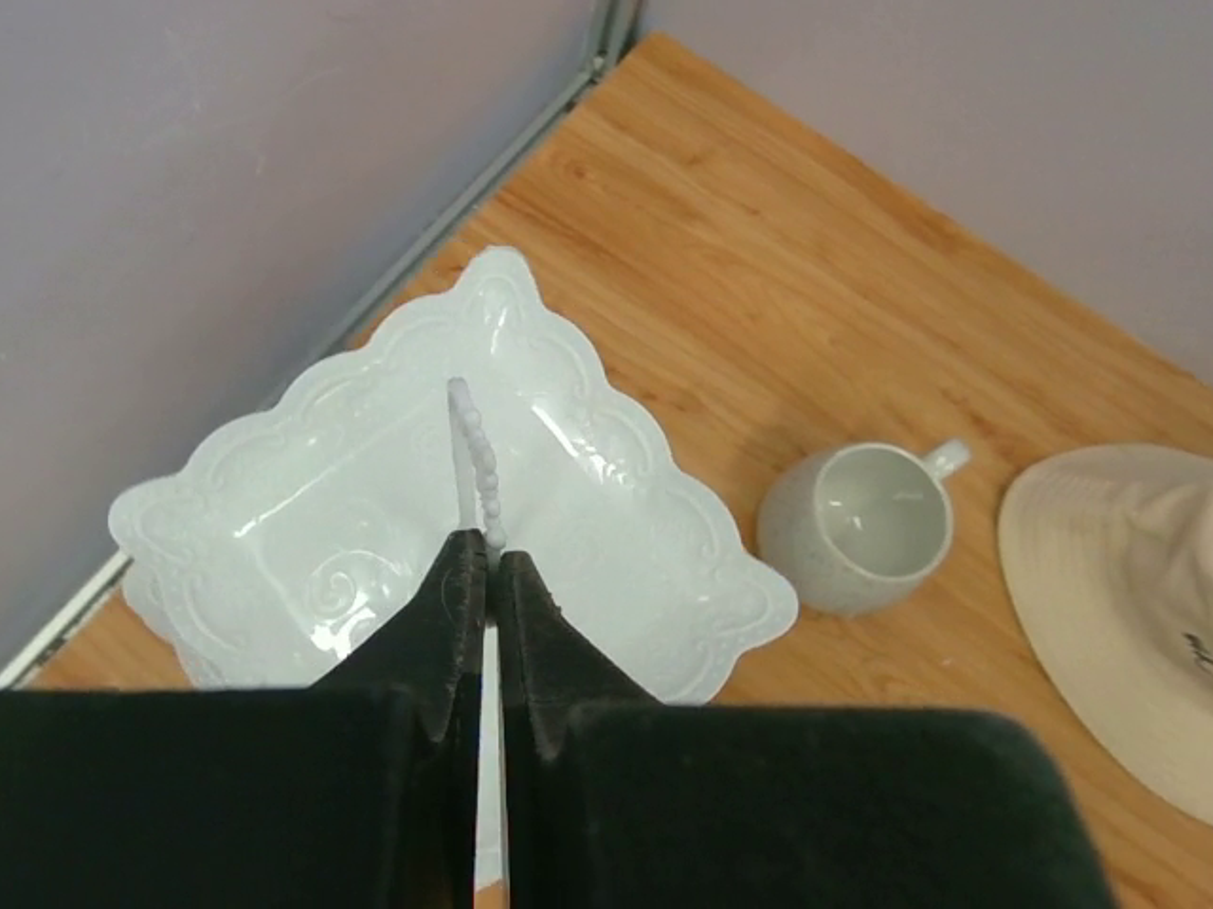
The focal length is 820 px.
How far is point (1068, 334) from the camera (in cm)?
58.0
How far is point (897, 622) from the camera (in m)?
0.507
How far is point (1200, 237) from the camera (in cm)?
50.2
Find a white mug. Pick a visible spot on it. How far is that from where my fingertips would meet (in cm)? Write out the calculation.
Where the fingertips would meet: pixel (493, 565), depth ≈ 14.9 cm
White mug: pixel (853, 516), depth ≈ 47.8 cm
Forward = object depth - fingertip depth = 47.8 - 14.9 = 32.9 cm
Right of the fingertips ≈ 21.0 cm
Down from the fingertips ≈ 1.2 cm
Straight-line distance = √(forward² + right² + down²) = √(32.9² + 21.0² + 1.2²) = 39.0 cm
